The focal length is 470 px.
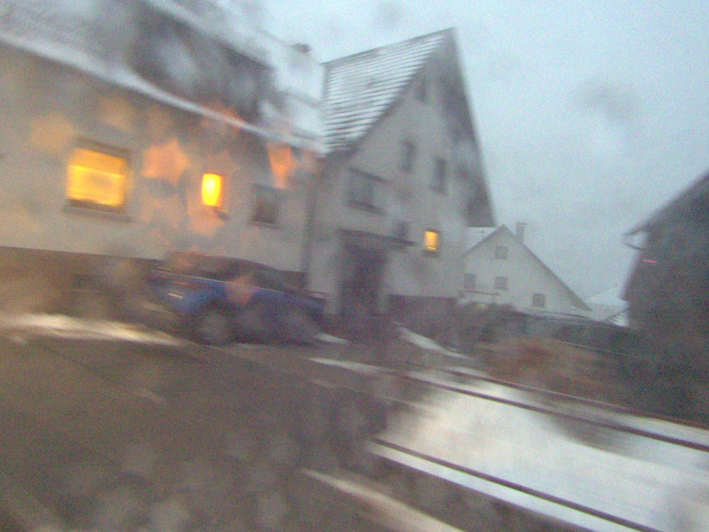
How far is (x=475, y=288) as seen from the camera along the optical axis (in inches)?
1605

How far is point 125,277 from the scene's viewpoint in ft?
32.0

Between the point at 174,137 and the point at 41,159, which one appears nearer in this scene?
the point at 41,159

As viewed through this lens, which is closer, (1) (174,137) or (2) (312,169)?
(1) (174,137)

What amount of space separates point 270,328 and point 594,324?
5.95 meters

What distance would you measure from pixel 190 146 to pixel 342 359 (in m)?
5.84

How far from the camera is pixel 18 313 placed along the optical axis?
8032 millimetres

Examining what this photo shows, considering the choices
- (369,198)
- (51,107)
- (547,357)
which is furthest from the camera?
(369,198)

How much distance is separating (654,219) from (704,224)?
134 inches

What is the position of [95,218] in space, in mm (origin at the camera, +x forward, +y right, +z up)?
(9251, -5138, 898)

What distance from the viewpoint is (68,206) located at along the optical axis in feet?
29.1

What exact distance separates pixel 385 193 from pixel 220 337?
28.8ft

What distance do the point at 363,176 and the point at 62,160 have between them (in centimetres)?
801

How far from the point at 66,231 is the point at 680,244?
1555cm

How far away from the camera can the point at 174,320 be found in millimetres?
7911

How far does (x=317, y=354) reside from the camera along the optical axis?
9.29m

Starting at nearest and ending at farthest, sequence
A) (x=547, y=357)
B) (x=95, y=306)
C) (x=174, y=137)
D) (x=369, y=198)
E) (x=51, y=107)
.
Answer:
(x=547, y=357), (x=51, y=107), (x=95, y=306), (x=174, y=137), (x=369, y=198)

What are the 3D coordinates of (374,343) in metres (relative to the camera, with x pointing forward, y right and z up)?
(12.84, 0.55, -2.05)

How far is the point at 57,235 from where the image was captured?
874 centimetres

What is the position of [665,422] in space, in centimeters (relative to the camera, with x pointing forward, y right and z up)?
(740, 492, -238)

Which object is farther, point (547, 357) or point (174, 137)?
point (174, 137)

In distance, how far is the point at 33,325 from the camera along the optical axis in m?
7.33

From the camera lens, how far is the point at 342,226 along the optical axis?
13529 millimetres
